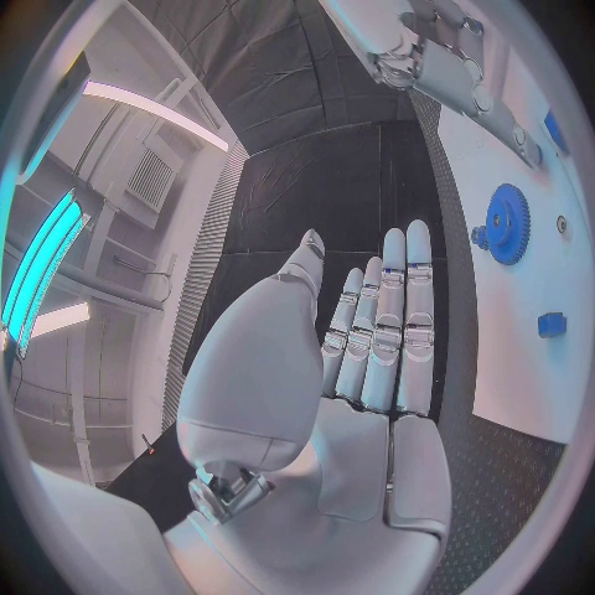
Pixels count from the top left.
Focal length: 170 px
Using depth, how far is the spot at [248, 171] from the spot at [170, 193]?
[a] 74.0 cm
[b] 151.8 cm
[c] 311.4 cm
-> [b]
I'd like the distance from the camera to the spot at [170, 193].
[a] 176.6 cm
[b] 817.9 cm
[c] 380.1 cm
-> [a]
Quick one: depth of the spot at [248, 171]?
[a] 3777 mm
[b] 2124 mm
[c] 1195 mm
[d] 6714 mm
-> [c]
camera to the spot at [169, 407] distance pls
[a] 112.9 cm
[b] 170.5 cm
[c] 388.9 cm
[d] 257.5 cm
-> [a]
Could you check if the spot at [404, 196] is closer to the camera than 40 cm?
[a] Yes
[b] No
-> [b]
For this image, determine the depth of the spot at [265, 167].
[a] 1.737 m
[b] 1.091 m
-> [b]
